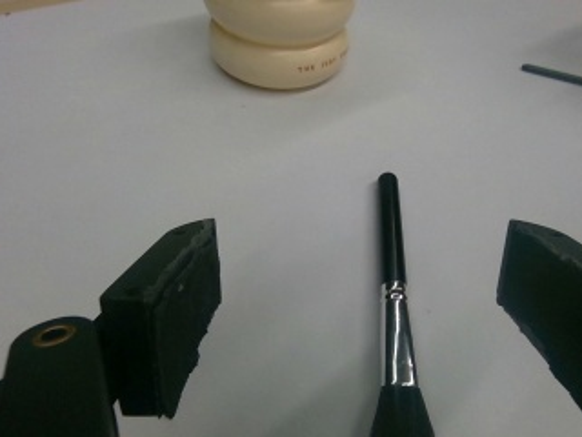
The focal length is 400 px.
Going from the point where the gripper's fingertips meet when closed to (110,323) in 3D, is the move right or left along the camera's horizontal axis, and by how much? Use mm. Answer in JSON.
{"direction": "left", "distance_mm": 49}

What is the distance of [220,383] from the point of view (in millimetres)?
156

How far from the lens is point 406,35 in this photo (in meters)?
0.347

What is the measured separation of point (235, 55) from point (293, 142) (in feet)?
0.242

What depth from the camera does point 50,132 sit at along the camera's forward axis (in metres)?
0.243

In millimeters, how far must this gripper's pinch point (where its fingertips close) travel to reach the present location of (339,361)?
72

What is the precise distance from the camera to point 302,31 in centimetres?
24.4

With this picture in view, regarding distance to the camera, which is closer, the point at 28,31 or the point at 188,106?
the point at 188,106

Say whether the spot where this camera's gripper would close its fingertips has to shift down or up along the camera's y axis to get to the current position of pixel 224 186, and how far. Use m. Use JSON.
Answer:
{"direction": "up", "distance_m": 0.025}

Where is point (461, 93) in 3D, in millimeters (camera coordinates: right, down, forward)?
(131, -96, 293)

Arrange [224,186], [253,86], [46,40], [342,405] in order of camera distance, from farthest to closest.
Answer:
[46,40] → [253,86] → [224,186] → [342,405]

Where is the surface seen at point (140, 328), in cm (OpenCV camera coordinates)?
(-2.4, 1.8, 6.7)

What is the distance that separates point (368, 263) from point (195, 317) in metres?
0.125

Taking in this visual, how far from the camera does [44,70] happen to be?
0.283 m

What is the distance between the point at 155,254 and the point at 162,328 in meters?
0.018

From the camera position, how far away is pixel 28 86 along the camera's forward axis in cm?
27.0

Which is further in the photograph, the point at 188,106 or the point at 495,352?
the point at 188,106

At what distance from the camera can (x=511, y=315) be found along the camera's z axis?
0.294ft

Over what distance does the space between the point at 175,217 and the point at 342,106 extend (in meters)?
0.139

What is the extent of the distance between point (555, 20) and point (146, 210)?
17.58 inches

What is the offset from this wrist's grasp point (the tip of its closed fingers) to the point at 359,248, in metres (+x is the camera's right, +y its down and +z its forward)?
(0.015, 0.008, 0.087)

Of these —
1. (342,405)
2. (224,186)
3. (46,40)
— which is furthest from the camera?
(46,40)

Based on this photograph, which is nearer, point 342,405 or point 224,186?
point 342,405

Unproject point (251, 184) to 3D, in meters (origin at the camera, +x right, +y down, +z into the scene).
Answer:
(-0.021, -0.019, 0.223)

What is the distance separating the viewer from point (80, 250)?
0.632ft

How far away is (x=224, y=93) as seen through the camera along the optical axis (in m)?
0.275

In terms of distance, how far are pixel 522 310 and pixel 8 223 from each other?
22.1 cm
